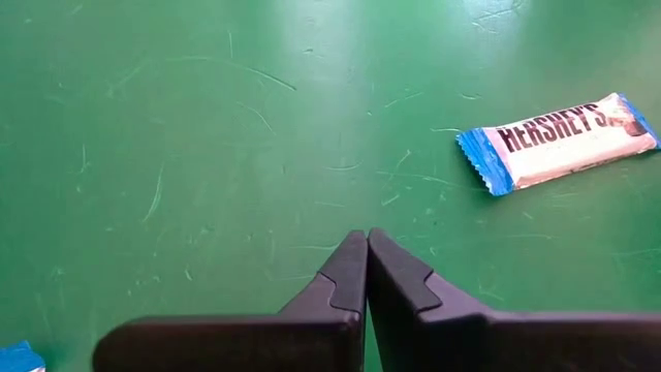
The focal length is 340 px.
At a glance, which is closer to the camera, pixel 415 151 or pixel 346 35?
pixel 415 151

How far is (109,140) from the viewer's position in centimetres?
15.3

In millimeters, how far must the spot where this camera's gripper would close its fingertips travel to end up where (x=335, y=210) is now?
35

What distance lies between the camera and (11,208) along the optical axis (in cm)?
13.9

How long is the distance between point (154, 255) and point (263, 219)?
45 millimetres

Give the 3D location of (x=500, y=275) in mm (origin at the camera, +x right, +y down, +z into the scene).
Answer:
(65, 35, 132)

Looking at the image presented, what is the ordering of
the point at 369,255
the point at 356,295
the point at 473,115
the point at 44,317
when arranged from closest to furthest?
the point at 356,295 → the point at 369,255 → the point at 44,317 → the point at 473,115

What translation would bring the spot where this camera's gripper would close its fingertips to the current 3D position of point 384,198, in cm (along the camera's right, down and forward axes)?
(1.0, -1.3, 3.5)

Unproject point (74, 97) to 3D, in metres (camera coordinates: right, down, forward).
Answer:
(-0.128, -0.043, 0.162)

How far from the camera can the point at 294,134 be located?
0.509 ft

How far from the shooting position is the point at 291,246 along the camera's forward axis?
0.135 metres

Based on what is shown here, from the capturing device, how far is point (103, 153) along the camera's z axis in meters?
0.150

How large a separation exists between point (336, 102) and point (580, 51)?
0.135 metres

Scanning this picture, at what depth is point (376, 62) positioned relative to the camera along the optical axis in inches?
6.79

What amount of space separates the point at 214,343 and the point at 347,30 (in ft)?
0.585

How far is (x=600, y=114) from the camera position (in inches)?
5.97

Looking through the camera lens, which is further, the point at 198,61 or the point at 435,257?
the point at 198,61

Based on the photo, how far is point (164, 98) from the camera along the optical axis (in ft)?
0.532

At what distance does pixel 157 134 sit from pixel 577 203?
19.0cm

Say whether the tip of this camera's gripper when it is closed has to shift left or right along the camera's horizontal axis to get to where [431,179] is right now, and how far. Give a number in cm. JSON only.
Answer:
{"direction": "right", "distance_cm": 3.1}

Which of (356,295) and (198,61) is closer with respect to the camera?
(356,295)

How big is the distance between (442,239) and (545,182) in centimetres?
5.6

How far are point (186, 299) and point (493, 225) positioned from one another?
0.126m

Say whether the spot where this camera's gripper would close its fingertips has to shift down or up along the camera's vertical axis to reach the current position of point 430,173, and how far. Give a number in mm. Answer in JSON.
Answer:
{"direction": "up", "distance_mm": 25}

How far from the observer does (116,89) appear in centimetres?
16.4

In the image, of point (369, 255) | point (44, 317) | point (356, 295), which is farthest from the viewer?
point (44, 317)

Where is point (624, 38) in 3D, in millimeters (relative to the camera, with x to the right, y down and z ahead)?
(157, -81, 181)
